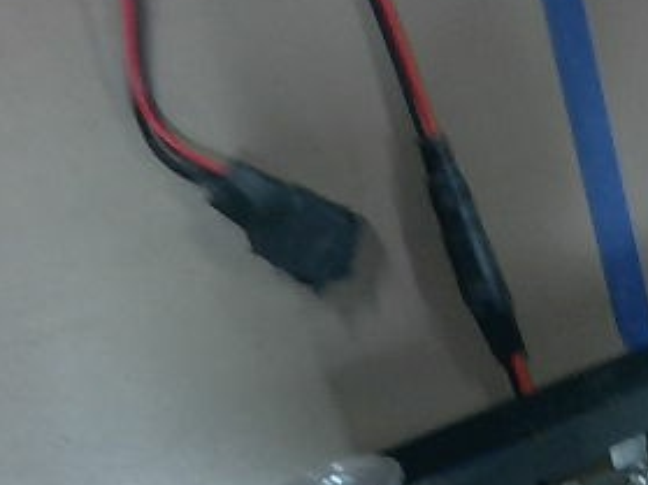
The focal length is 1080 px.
Prompt: What is the direct line distance between pixel (607, 328) and pixel (177, 77)?
[1] 5.0 inches
[2] 2.6 inches
Response: 1

Prompt: Distance of pixel (595, 372) from the lens?
[1] 5.4 inches
[2] 3.0 inches
[3] 9.8 inches
Response: 3

Prompt: Determine whether pixel (312, 397) is located at a distance greater than 6 inches from the camera.
[1] No
[2] Yes
Response: 2

Prompt: What is the depth value of pixel (419, 112)?
[1] 10.5 inches
[2] 4.9 inches
Response: 1

Prompt: I want to know how far pixel (177, 77) is from the camera.
[1] 17.8 inches
[2] 6.2 inches
[3] 10.5 inches
Response: 3

Prompt: Less than 5.9 inches between the lens and pixel (607, 328)?
[1] Yes
[2] No
Response: 2

Prompt: what is distance of pixel (66, 272) to the camera
[1] 30.8 inches
[2] 10.8 inches
[3] 15.3 inches
[4] 21.7 inches
Response: 2

